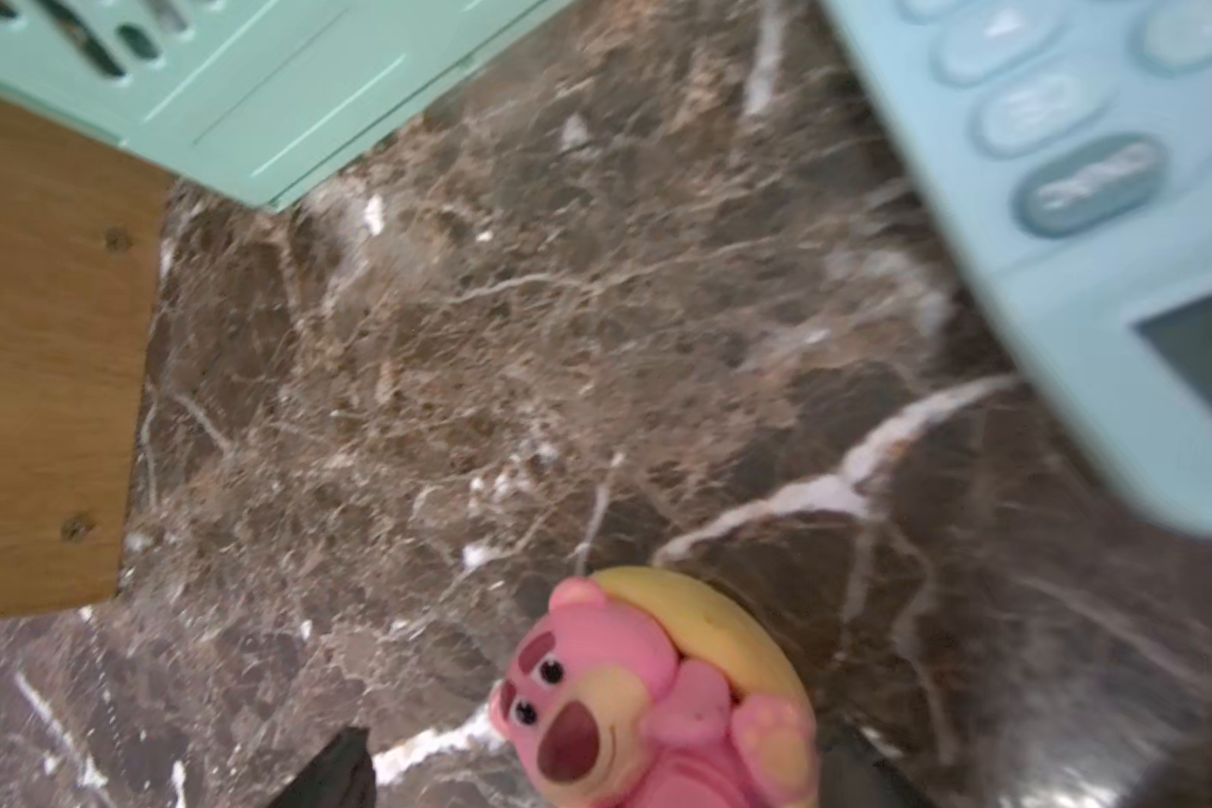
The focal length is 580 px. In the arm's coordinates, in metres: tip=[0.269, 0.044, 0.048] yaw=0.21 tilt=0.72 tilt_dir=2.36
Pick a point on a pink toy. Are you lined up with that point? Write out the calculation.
Pink toy: pixel (645, 750)
Spot straight below the gripper: (595, 762)
Error right in the image ~ 0.007 m
Error up in the image ~ 0.001 m
Image right, in the arm's axes = (cos(yaw), sin(yaw)) = (cos(0.21), sin(0.21)) = (0.978, 0.208)
Image up, in the arm's axes = (-sin(yaw), cos(yaw)) = (-0.208, 0.978)
Move = error right * image right + error up * image up = 0.007 * (0.978, 0.208) + 0.001 * (-0.208, 0.978) = (0.007, 0.002) m
Target = tip + move = (0.269, 0.044) + (0.007, 0.002) = (0.276, 0.046) m
Length of the move = sqrt(0.007**2 + 0.002**2) = 0.007 m
Lined up (within 0.02 m)? 0.007 < 0.02, so yes
